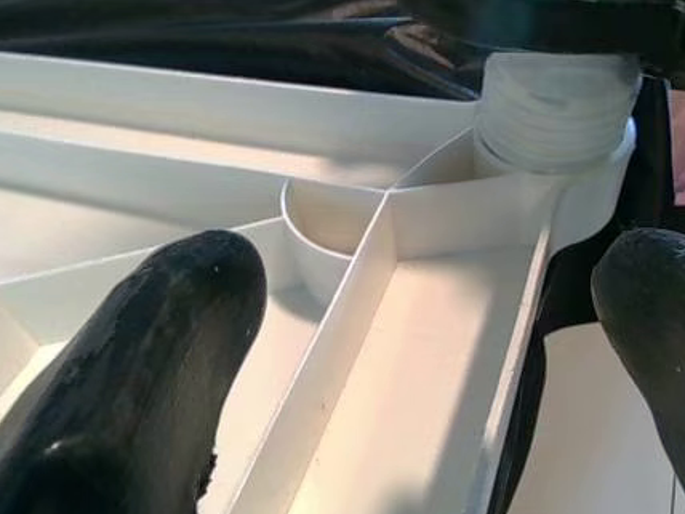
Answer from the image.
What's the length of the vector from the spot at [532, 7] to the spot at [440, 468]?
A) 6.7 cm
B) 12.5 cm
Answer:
B) 12.5 cm
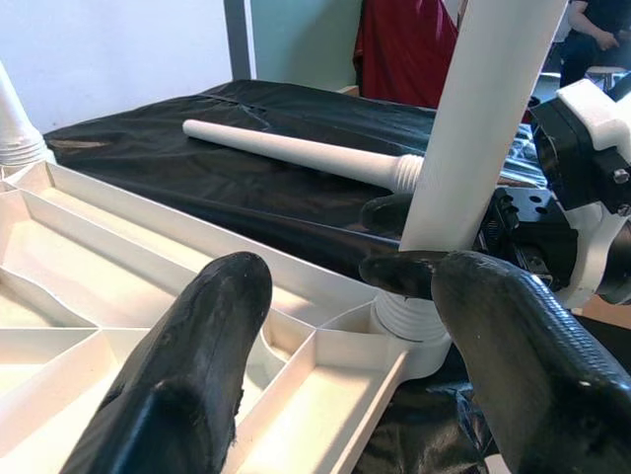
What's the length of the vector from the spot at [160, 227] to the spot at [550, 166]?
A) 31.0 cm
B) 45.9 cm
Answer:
A) 31.0 cm
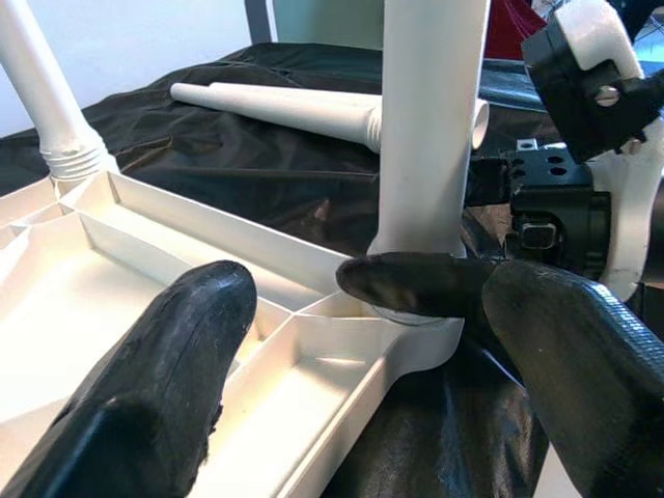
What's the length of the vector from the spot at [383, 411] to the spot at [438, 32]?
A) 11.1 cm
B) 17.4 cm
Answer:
B) 17.4 cm
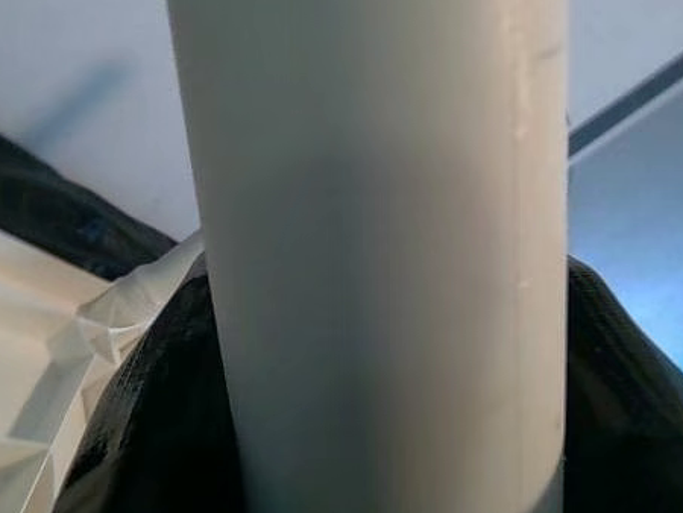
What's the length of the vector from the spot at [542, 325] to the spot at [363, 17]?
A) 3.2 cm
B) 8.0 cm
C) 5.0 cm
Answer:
A) 3.2 cm
